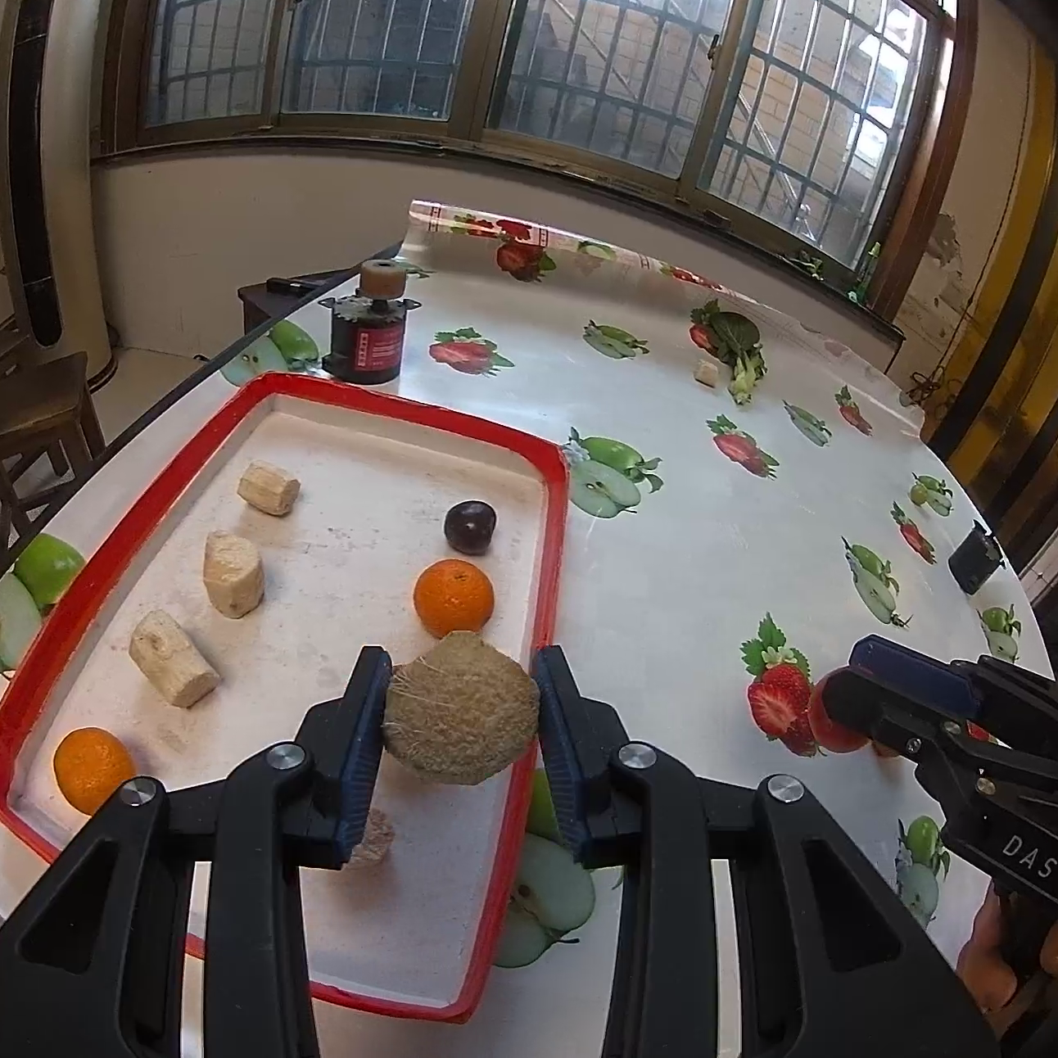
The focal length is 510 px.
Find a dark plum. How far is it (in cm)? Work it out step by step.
Position in the image: (468, 523)
Opposite edges: (444, 527), (494, 527)
Size in the image = 494 - 444 = 50 px
Physical size ≈ 2.6 cm
Depth = focal length × physical size / size in the image = 510 × 2.6 / 50 = 26.5 cm
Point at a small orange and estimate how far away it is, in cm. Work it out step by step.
Position in the image: (454, 594)
Opposite edges: (413, 603), (493, 590)
Size in the image = √((493 - 413)² + (603 - 590)²) = 81 px
Physical size ≈ 3.5 cm
Depth = focal length × physical size / size in the image = 510 × 3.5 / 81 = 22.0 cm
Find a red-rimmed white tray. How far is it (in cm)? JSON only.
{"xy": [400, 938], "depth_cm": 13.9}
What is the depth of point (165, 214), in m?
1.290
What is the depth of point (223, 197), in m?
1.243
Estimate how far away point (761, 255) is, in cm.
103.0
